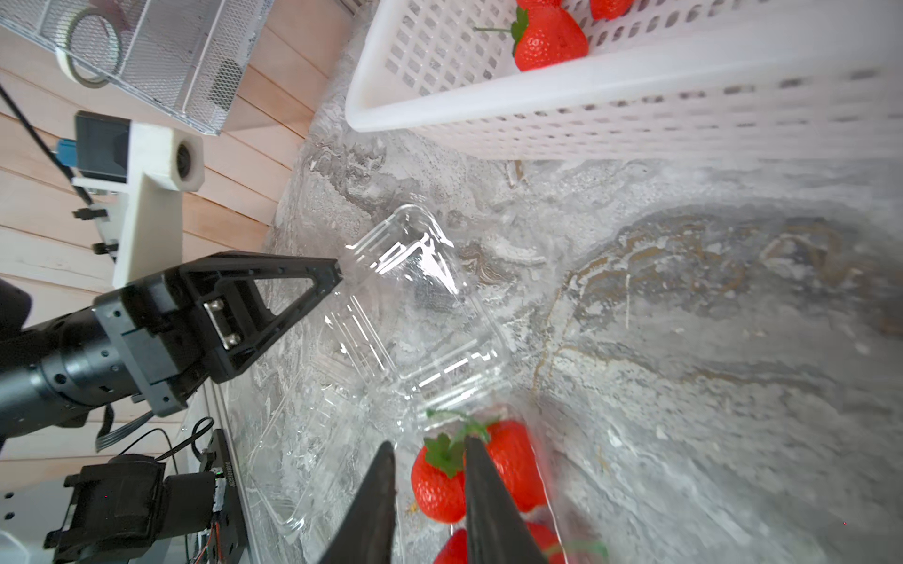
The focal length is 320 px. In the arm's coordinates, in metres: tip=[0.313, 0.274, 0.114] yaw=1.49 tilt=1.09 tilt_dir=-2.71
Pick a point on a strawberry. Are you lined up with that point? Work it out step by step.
Strawberry: at (440, 486)
Going straight down, the gripper lands at: (568, 448)
Offset right in the picture ~ -0.052 m
Offset up in the picture ~ -0.017 m
Picture right, in the arm's axes = (cos(yaw), sin(yaw)) = (cos(1.49), sin(1.49)) = (0.081, 0.997)
Picture up, in the arm's axes = (-sin(yaw), cos(yaw)) = (-0.997, 0.081)
Move = offset right * picture right + offset up * picture up = -0.052 * (0.081, 0.997) + (-0.017) * (-0.997, 0.081) = (0.013, -0.053) m
Target = tip + move = (0.313, 0.274) + (0.013, -0.053) = (0.326, 0.221) m
Distance to move = sqrt(0.013**2 + (-0.053)**2) = 0.055 m
Lined up (within 0.02 m)? 0.055 >= 0.02, so no
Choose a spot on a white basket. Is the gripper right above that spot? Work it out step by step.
White basket: at (766, 79)
Going straight down, the gripper lands at: (568, 448)
Offset right in the picture ~ 0.098 m
Offset up in the picture ~ 0.087 m
Picture right, in the arm's axes = (cos(yaw), sin(yaw)) = (cos(1.49), sin(1.49)) = (0.081, 0.997)
Picture up, in the arm's axes = (-sin(yaw), cos(yaw)) = (-0.997, 0.081)
Move = offset right * picture right + offset up * picture up = 0.098 * (0.081, 0.997) + 0.087 * (-0.997, 0.081) = (-0.079, 0.105) m
Target = tip + move = (0.313, 0.274) + (-0.079, 0.105) = (0.234, 0.379) m
Distance to move = sqrt((-0.079)**2 + 0.105**2) = 0.131 m
Lined up (within 0.02 m)? 0.131 >= 0.02, so no
